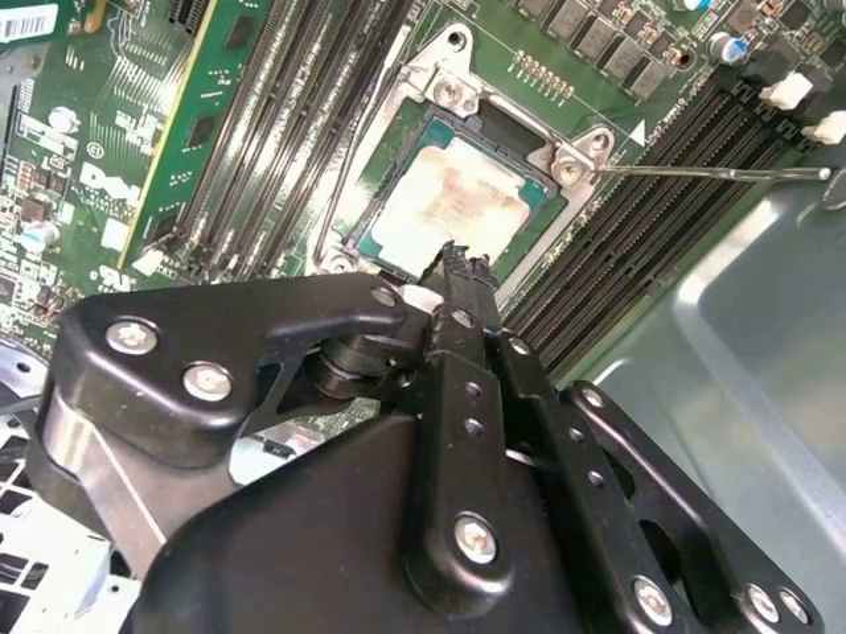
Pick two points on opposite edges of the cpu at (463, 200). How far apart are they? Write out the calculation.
Real size: about 4.8 cm
Opposite edges: (415, 275), (491, 159)
Apparent size = sqrt((491 - 415)^2 + (275 - 159)^2) = 139 px
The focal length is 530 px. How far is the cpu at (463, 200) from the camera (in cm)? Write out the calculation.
Distance from the camera = focal length * real size / apparent size = 530 * 4.8 / 139 = 18.3 cm
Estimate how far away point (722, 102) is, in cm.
16.1
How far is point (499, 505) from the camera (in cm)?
6.9
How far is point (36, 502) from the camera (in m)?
0.235
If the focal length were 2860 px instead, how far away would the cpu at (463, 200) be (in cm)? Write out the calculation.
Distance from the camera = focal length * real size / apparent size = 2860 * 4.8 / 139 = 98.8 cm
